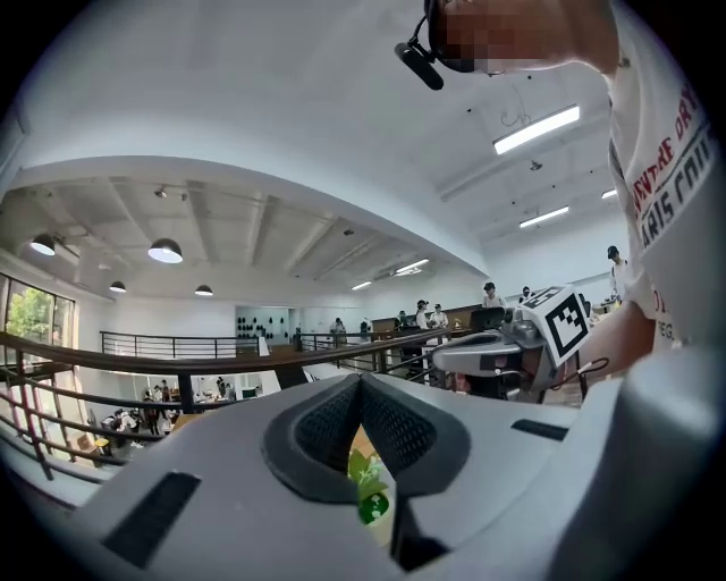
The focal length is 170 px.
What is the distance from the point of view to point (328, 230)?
14.106 feet

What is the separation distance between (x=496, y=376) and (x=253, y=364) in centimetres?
96.6

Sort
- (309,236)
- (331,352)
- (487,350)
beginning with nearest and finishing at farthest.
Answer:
(487,350) → (331,352) → (309,236)

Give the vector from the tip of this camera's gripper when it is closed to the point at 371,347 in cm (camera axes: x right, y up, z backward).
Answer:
(6.9, -37.8, -112.2)

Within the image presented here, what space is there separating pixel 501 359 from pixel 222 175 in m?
1.589

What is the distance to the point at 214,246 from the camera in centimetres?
423.7

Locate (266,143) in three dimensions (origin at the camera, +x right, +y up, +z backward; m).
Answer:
(-0.766, 1.182, -1.023)

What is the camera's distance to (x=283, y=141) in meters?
1.128

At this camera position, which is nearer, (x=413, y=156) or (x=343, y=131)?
(x=343, y=131)

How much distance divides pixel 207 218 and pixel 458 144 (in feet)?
17.827

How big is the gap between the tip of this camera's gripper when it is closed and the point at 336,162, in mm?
1896

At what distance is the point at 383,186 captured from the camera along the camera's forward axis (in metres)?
1.867

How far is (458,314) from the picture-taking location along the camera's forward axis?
5316 millimetres

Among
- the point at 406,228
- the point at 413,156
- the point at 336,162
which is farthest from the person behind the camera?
the point at 413,156

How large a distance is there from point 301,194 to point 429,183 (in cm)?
279.0

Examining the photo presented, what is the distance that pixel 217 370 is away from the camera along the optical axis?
2.112 feet

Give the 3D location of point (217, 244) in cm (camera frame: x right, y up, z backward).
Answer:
(-433.1, 136.8, -418.4)

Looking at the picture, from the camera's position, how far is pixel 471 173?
250.2 cm

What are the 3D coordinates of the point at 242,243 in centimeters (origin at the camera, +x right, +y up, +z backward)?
(-359.5, 140.9, -448.9)

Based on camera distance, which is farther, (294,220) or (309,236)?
(309,236)

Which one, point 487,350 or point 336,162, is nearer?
point 487,350

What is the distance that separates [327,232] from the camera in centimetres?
435.1

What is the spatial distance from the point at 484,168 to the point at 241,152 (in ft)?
11.717

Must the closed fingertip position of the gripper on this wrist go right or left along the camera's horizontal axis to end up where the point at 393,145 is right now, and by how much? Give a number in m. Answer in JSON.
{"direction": "right", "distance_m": 0.480}

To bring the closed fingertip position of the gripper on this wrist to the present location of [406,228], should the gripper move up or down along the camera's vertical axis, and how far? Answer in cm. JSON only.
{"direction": "up", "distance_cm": 77.3}

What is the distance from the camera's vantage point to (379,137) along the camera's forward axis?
199.7 centimetres

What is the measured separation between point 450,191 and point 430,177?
0.498m
